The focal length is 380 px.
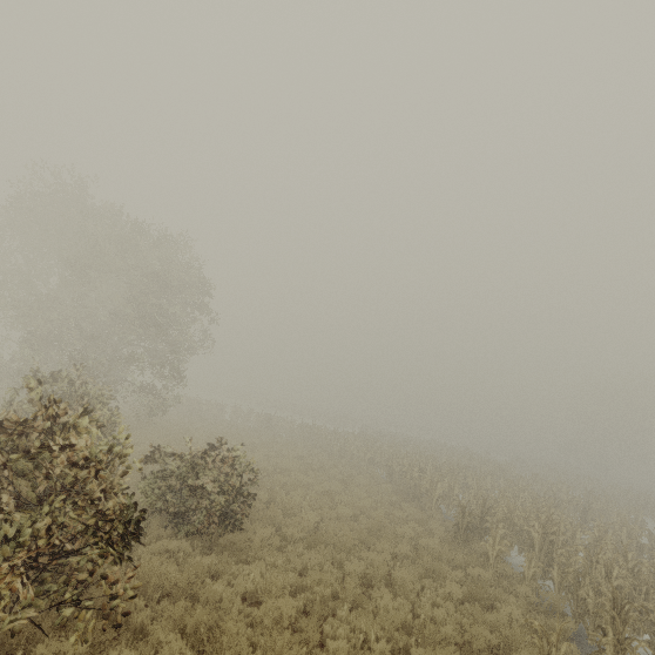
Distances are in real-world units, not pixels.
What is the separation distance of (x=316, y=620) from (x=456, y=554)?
614 cm

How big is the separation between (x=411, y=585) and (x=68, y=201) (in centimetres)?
2885

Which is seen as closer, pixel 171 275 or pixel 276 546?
pixel 276 546

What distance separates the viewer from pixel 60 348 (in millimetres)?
22146

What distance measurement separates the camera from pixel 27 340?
2255 cm

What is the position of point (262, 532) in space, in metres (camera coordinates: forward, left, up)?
(10.27, 1.78, -5.66)

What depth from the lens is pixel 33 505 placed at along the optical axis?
5.12m

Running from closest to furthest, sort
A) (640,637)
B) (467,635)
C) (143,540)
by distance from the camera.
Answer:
(467,635), (143,540), (640,637)

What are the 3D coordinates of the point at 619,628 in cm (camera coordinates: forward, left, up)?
(664, -530, -549)

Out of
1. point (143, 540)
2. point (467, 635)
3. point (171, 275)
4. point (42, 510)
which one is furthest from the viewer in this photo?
point (171, 275)

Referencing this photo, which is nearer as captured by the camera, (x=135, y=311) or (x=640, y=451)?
(x=135, y=311)

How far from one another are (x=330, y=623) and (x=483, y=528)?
9303 mm

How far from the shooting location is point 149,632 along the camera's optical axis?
6.19 m

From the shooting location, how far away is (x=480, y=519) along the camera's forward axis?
1426 cm

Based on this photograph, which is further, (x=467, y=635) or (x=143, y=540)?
(x=143, y=540)

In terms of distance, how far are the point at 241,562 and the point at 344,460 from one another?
1585 cm

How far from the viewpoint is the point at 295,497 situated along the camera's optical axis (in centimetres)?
1380

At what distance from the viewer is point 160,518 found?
1013cm

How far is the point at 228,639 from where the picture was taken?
592cm

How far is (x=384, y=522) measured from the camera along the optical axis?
43.7 feet

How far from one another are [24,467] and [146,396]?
17.8 metres
